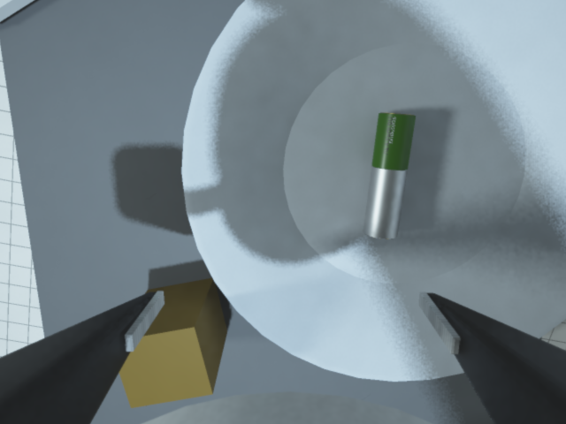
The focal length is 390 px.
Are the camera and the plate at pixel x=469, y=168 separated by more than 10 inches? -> no
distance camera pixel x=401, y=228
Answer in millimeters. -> That's 175 millimeters.
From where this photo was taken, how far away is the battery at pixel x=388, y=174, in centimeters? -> Around 15.5 centimeters.
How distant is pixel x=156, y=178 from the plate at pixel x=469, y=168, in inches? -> ~5.3 inches
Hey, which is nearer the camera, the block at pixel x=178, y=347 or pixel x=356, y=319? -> It's the block at pixel x=178, y=347.
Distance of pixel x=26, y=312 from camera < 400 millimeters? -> yes
